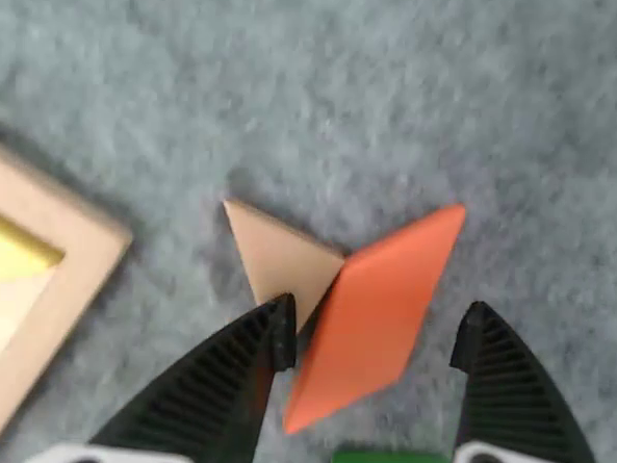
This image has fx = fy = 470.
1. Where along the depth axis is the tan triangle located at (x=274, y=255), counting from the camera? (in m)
It's 0.118 m away.
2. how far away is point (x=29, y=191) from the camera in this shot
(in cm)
Maybe 10.6 cm.
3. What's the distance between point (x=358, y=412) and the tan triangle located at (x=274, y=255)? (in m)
It comes to 0.057 m.
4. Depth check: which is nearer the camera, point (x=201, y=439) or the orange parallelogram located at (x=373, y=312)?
Looks like point (x=201, y=439).
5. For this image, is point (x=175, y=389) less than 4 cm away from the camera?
No
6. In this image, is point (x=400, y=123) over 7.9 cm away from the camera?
Yes
